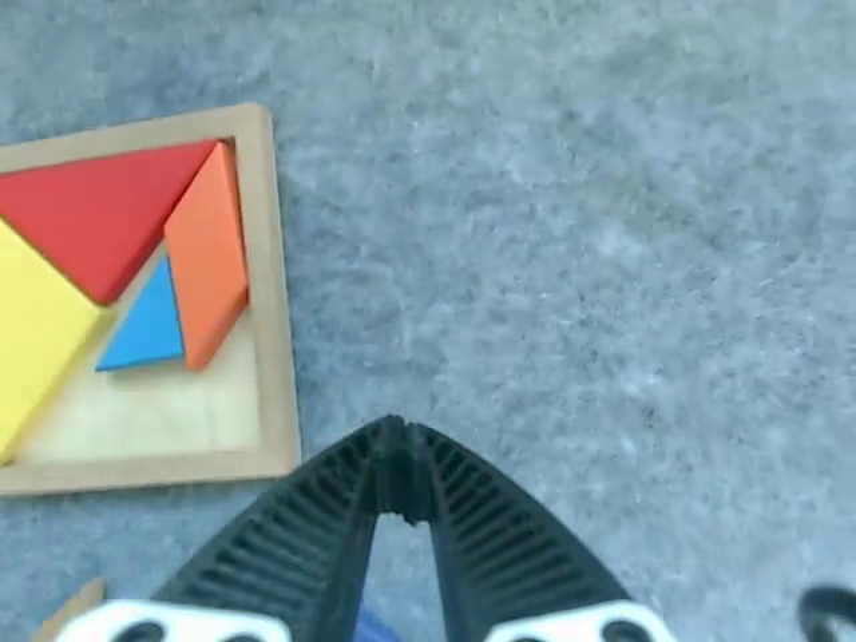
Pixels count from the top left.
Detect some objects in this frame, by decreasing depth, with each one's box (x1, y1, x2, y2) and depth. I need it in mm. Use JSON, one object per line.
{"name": "yellow triangle block", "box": [0, 214, 112, 464], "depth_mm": 203}
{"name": "red triangle block", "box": [0, 140, 217, 305], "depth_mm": 201}
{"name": "wooden piece", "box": [31, 578, 104, 642], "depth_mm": 200}
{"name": "wooden puzzle tray", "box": [0, 104, 301, 494], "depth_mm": 197}
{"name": "blue triangle block", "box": [96, 255, 185, 370], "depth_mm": 196}
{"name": "wooden piece", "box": [165, 143, 247, 370], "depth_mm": 194}
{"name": "wooden piece", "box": [0, 104, 301, 495], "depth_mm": 189}

